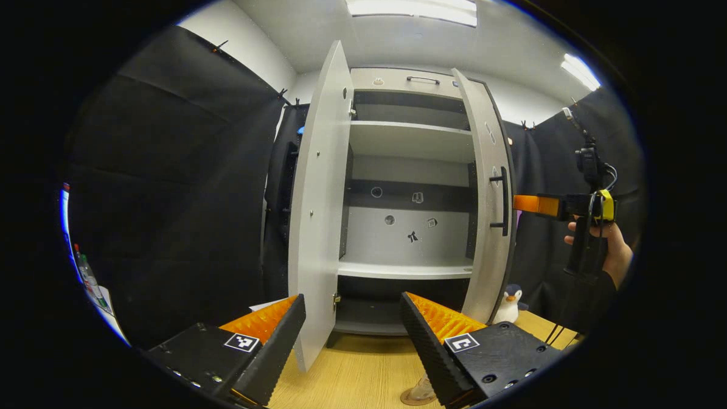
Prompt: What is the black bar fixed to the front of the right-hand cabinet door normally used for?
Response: It is a handle for pulling the door open or pushing it shut.

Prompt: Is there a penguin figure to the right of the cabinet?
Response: Yes, a penguin figure sits to the right of the cabinet.

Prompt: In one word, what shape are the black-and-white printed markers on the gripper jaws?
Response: Square

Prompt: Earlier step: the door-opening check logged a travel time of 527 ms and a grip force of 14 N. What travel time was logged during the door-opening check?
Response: 527 ms

Prompt: Compare the depth of the cabinet @ (410, 190) and the surface at (362, 94). Which is farther?
Response: The cabinet @ (410, 190)

